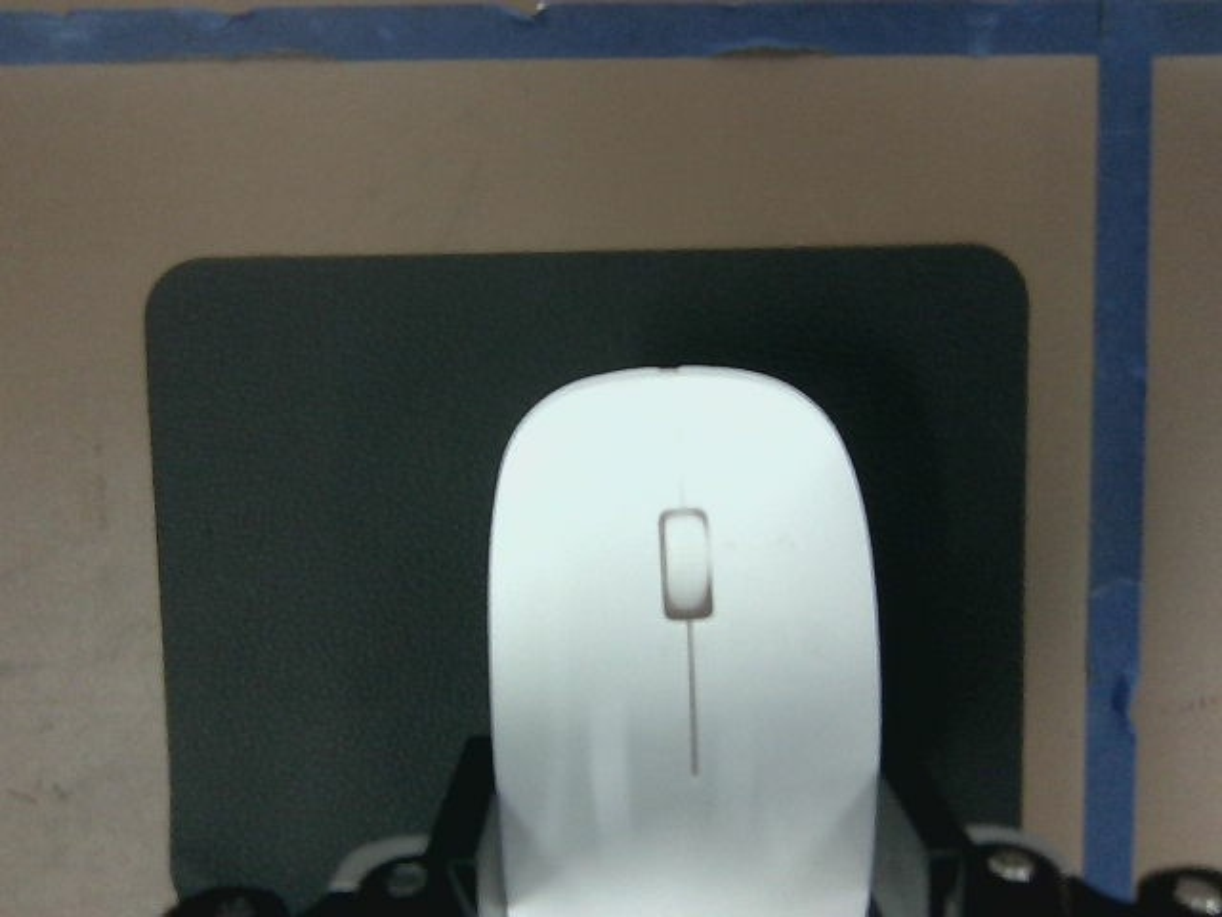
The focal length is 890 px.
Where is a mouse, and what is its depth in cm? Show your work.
Location: (684, 610)
Opposite edges: (489, 641), (877, 641)
Apparent size = 877 - 489 = 388 px
Physical size: about 5.9 cm
Depth = focal length * physical size / apparent size = 890 * 5.9 / 388 = 13.5 cm
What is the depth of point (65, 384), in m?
0.17
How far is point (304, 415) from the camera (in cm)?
16.7
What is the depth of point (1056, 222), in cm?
16.3
